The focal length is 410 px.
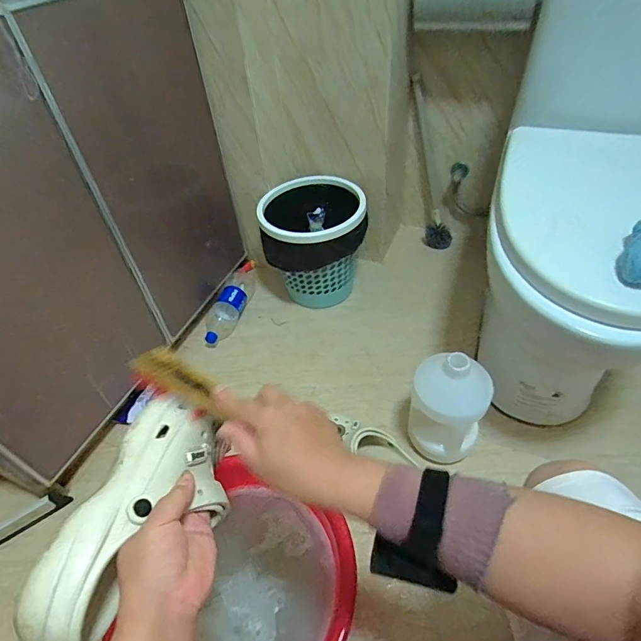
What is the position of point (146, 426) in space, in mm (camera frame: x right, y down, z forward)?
(-172, 105, 409)

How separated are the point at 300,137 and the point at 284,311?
0.459 m

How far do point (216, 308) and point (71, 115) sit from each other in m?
0.528

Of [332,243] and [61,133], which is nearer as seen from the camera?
[61,133]

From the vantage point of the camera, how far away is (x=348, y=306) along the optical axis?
1161mm

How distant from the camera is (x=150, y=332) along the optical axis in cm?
92.7

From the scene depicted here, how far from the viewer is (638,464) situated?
2.549 ft

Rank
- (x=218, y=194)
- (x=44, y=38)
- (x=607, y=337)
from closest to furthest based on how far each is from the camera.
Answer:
1. (x=607, y=337)
2. (x=44, y=38)
3. (x=218, y=194)

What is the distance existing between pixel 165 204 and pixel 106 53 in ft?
1.047

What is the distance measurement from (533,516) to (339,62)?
3.126ft

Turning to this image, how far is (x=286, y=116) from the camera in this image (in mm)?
1045

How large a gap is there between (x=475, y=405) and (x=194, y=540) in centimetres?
50.0

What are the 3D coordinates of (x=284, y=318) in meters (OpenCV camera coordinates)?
(-0.099, -0.004, 1.133)

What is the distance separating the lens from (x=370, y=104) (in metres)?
0.946

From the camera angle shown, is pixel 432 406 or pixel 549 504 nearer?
pixel 549 504

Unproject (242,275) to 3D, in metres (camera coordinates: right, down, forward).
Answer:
(-0.228, -0.131, 1.204)

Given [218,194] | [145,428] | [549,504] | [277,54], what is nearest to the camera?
[549,504]

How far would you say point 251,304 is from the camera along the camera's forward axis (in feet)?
3.843

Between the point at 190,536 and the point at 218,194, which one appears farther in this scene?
the point at 218,194

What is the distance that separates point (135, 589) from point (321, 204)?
100.0 centimetres

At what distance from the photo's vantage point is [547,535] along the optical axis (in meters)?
0.279

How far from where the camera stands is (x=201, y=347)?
3.489 feet

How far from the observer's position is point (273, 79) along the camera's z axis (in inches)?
39.06
